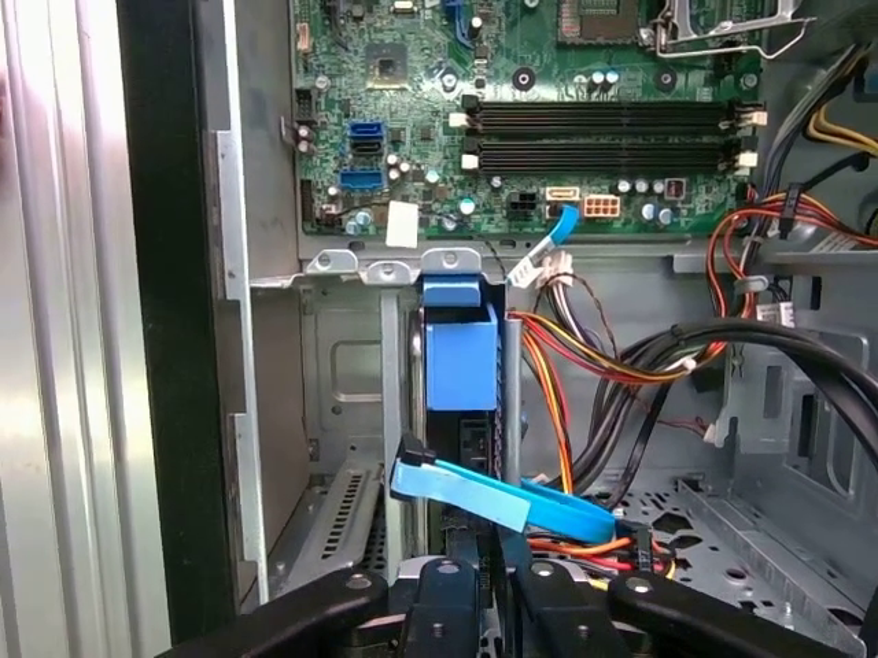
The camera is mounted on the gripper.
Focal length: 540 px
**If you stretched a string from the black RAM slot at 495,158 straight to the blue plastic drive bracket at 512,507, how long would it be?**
20.7 centimeters

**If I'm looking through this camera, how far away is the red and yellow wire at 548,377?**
28.2 centimeters

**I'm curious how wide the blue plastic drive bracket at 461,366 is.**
2.2 centimeters

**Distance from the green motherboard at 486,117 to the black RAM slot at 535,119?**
2.7 centimeters

